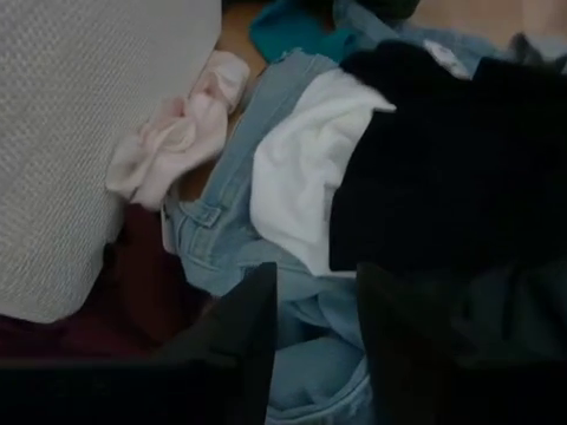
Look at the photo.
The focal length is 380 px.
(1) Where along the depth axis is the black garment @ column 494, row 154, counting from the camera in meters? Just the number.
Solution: 0.200
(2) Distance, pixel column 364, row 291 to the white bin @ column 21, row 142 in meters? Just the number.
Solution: 0.158
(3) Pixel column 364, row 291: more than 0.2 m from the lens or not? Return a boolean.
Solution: False
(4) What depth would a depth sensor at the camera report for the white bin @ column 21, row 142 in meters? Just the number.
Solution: 0.164
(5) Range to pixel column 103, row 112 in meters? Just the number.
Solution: 0.217
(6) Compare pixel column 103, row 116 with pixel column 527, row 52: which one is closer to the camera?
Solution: pixel column 103, row 116
